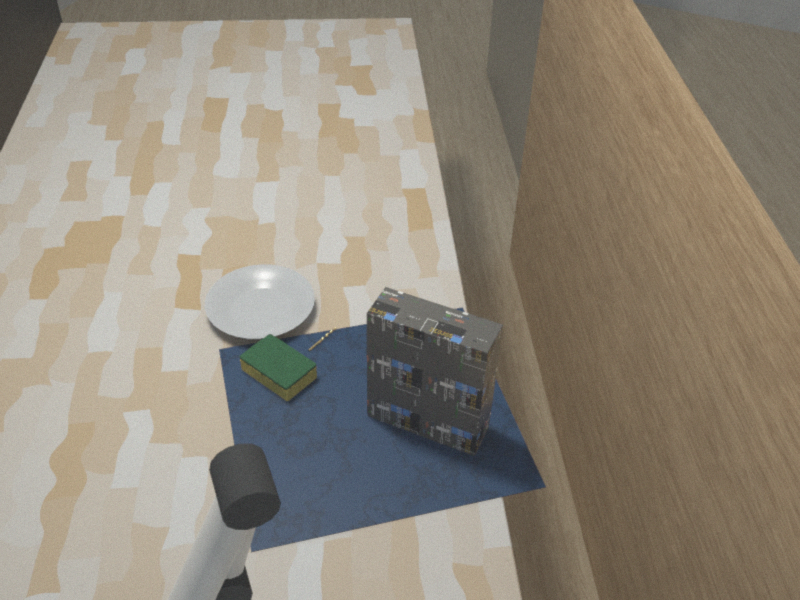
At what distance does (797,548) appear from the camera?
1105mm

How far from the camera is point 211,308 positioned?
1444mm

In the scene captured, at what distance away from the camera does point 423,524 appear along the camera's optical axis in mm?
1171

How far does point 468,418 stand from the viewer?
120.6cm

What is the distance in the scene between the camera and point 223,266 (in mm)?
1552

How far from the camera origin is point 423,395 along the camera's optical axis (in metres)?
1.217

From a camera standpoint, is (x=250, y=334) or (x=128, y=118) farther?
(x=128, y=118)

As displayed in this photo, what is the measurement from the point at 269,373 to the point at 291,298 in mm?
200

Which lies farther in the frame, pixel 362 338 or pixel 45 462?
pixel 362 338

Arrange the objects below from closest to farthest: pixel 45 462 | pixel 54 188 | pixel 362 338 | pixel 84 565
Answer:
pixel 84 565, pixel 45 462, pixel 362 338, pixel 54 188

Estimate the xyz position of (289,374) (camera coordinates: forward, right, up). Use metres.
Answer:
(1.321, -0.168, -0.113)

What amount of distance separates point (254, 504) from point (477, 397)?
454 mm

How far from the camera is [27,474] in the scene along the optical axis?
121.8 centimetres

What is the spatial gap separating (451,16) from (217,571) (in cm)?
379.5

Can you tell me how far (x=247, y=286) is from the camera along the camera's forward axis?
1.503m

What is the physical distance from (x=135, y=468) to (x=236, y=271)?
1.344ft

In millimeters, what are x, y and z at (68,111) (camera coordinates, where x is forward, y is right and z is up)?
(1925, -733, 417)
